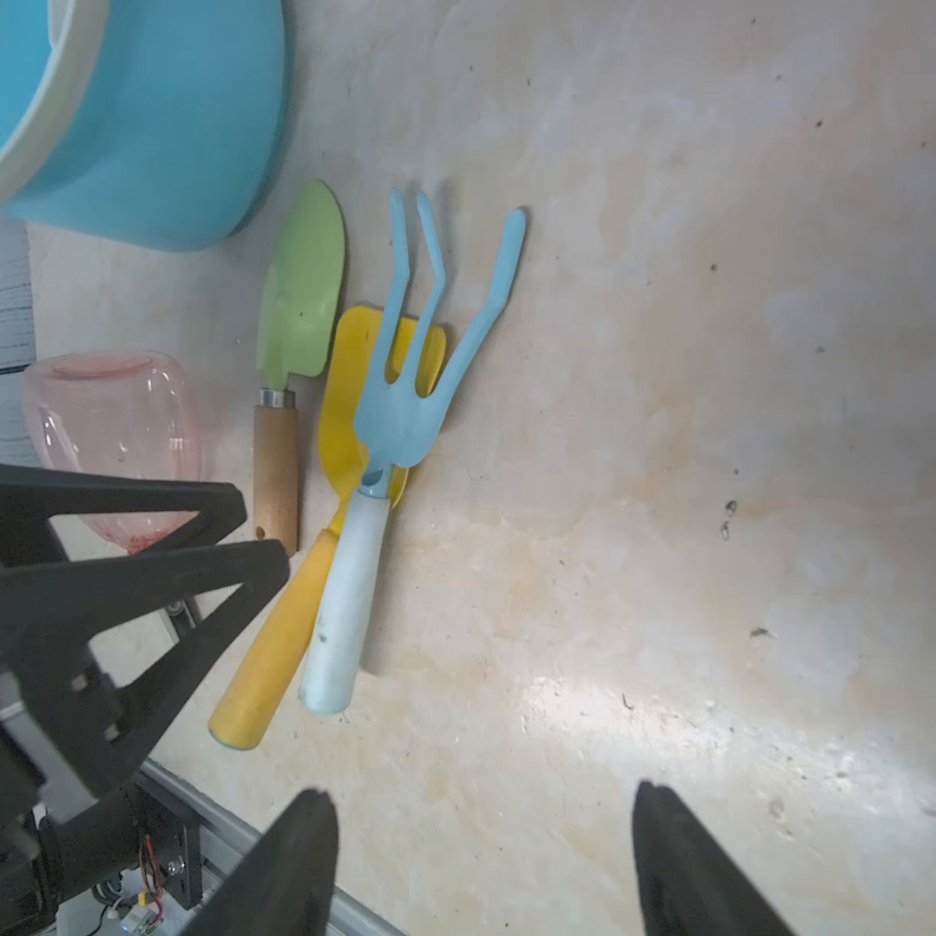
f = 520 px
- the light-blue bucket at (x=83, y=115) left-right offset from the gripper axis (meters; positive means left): 0.16
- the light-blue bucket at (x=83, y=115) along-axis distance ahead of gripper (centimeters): 19
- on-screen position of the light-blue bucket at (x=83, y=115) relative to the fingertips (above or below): above
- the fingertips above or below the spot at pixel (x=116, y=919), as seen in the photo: above
